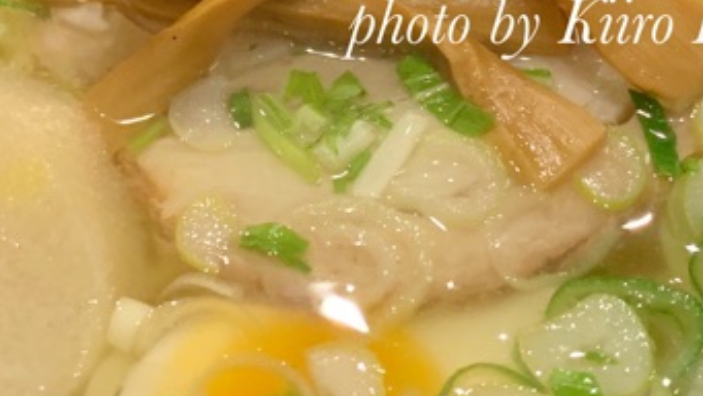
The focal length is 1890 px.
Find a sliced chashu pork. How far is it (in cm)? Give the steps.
Location: (365, 225)
Opposite edges: (143, 188), (613, 234)
Apparent size = sqrt((613 - 143)^2 + (234 - 188)^2) = 472 px
Actual size: about 6.5 cm
Distance from the camera = focal length * actual size / apparent size = 1890 * 6.5 / 472 = 26.0 cm
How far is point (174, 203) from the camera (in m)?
0.264
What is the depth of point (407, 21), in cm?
27.3
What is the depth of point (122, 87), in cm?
27.5
